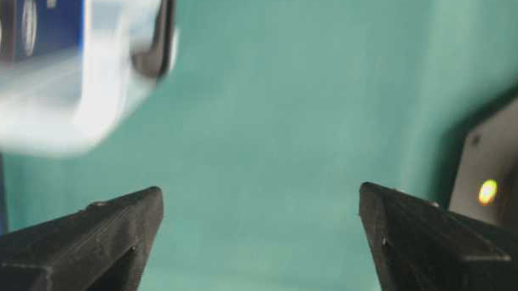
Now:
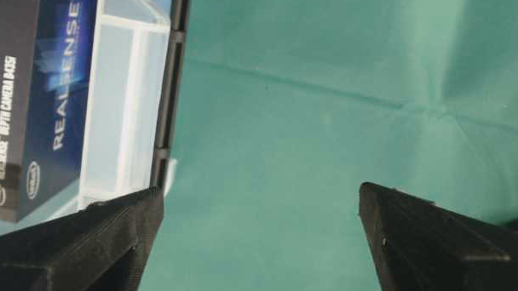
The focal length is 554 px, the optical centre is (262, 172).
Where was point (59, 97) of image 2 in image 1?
out of view
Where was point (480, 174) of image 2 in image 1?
[497, 31]
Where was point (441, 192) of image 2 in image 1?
[458, 54]
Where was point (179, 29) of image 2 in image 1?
out of view
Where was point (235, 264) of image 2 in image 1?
[247, 151]
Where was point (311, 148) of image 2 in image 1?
[319, 16]
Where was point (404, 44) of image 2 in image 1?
out of view
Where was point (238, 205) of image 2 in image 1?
[245, 86]
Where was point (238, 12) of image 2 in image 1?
out of view
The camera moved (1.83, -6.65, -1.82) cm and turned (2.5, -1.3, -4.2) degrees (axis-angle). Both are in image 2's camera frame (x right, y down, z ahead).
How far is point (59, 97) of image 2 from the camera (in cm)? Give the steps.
In image 1: out of view, so can't triangulate
Depth ≈ 29.7 cm
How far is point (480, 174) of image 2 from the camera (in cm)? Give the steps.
In image 1: (497, 31)
Lens distortion: small
Without the rotation = (497, 31) rotated by (-2.5, 1.3, 4.2) degrees = (519, 73)
Disparity in y = 73 − 174 = -101 px
Pixels from centre = 73 − 172 = -99 px
Depth = (focal length × move down − pixels from centre × move ahead) ÷ disparity = (554 × (-6.65) − (-99) × (-1.82)) ÷ (-101) = (-3684.1 − 180.18) ÷ (-101) = -3864.28 ÷ (-101) = 38.3 cm
